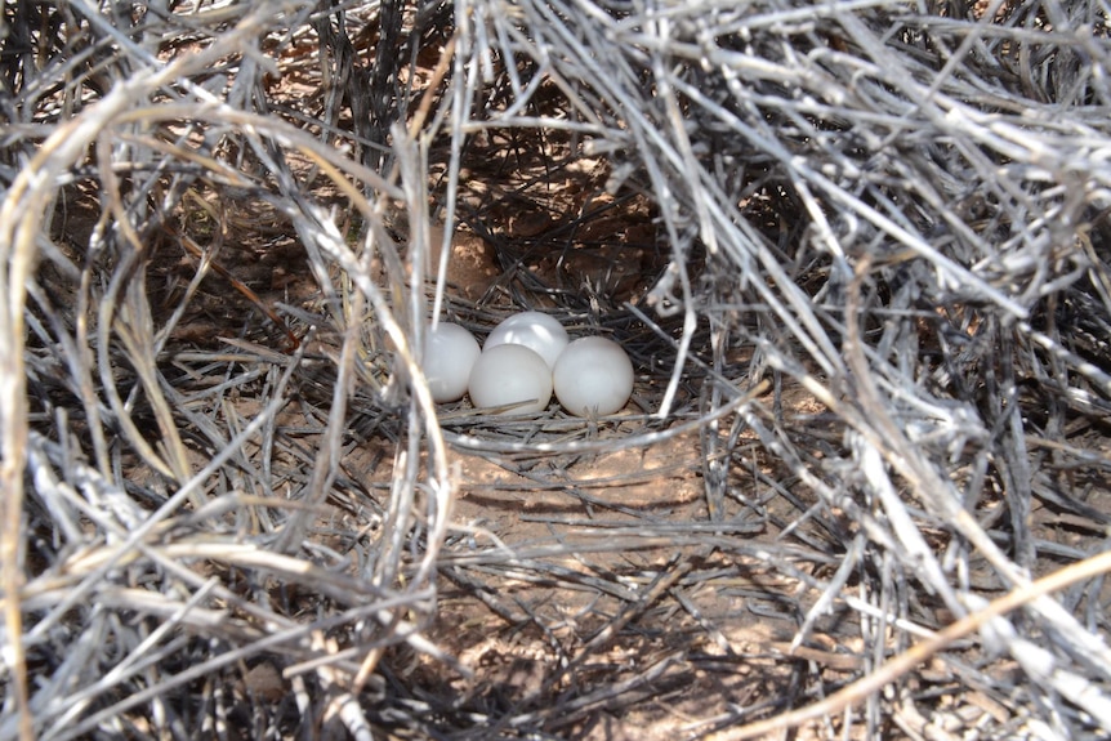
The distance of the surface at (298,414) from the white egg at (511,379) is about 8.9 centimeters.
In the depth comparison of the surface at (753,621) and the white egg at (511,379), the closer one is the surface at (753,621).
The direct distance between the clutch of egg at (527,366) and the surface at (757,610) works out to 16.6 centimeters.
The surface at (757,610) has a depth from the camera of 55.5 centimeters.
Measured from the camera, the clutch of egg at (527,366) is 67.3 centimeters away.
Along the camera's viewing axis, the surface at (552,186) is 78.6 centimeters out.
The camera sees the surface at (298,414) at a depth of 65.3 centimeters.
